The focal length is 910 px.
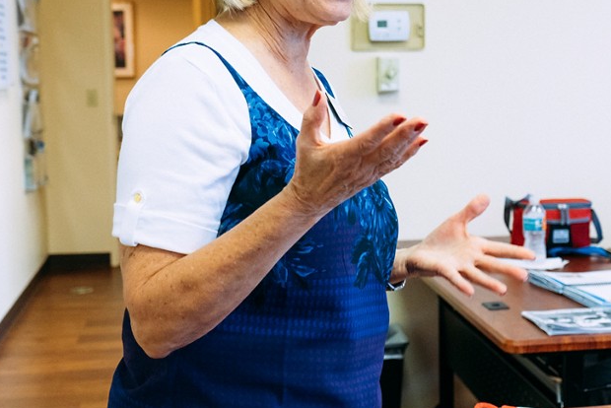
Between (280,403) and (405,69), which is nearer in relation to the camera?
(280,403)

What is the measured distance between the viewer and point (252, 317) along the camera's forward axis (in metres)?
1.09

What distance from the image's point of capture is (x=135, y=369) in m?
1.17

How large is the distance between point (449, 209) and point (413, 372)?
662 millimetres

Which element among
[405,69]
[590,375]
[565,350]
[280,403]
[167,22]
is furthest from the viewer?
[167,22]

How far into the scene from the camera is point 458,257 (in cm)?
114

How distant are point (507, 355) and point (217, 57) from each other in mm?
1913

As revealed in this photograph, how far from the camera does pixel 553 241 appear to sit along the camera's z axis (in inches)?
121

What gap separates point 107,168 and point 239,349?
6154mm

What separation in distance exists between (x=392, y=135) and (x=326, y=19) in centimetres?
41

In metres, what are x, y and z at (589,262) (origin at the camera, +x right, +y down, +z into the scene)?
(0.93, 0.19, 2.94)

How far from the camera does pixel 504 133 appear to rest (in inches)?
134

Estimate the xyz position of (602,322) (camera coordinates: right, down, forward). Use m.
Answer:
(0.70, 0.28, 2.12)

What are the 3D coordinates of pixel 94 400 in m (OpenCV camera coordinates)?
(-0.92, 0.85, 4.02)

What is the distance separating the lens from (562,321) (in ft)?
7.04

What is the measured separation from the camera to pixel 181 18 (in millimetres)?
10438

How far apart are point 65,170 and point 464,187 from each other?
4403 mm

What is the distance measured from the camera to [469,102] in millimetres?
3381

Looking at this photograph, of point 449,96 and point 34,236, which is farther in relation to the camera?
point 34,236

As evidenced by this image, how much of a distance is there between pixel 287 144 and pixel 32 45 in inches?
225

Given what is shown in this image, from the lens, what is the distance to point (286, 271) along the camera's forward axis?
108cm

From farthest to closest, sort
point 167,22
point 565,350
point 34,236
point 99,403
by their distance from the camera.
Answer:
point 167,22, point 34,236, point 99,403, point 565,350
